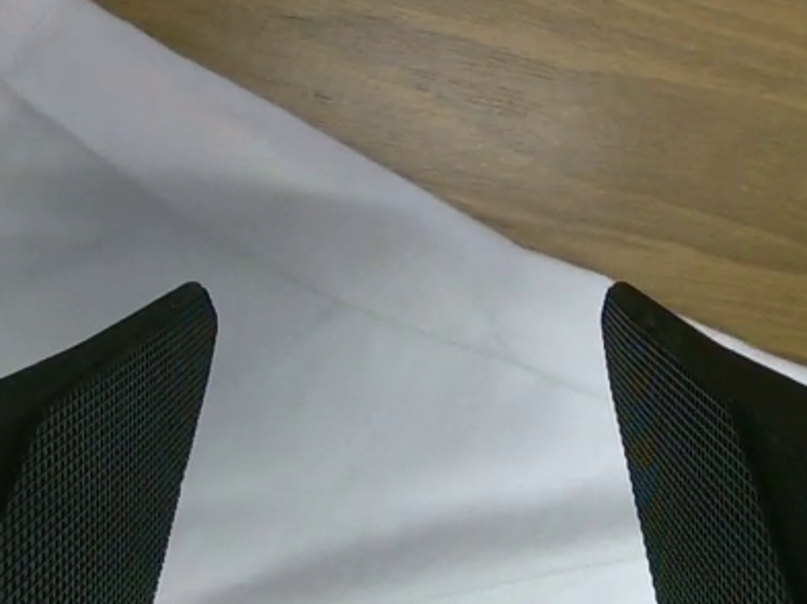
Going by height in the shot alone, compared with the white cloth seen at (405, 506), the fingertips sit higher.
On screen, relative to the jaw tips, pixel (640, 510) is lower.
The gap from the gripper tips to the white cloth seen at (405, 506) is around 8 cm.
